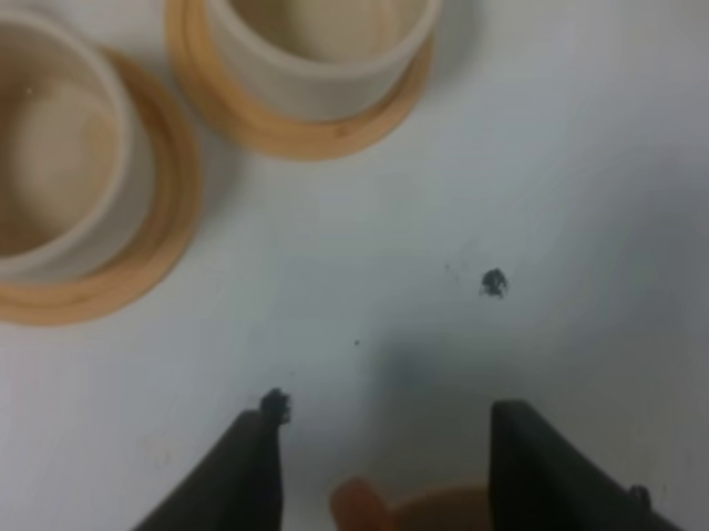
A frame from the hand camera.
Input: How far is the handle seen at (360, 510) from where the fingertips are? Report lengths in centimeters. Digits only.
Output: 7
